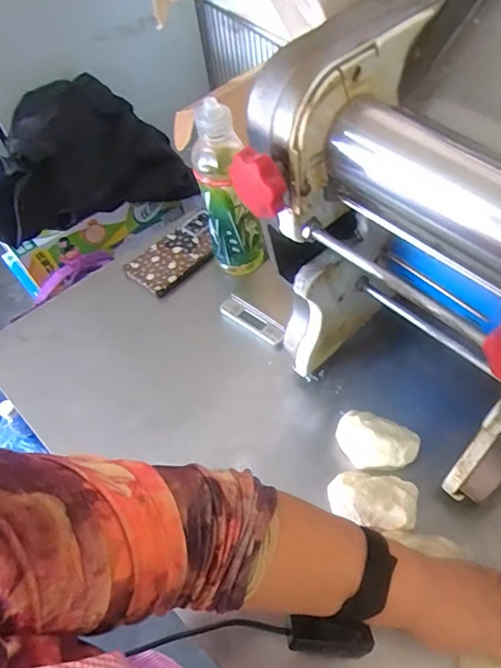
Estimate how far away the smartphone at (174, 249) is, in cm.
72.0
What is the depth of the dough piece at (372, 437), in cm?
54.6
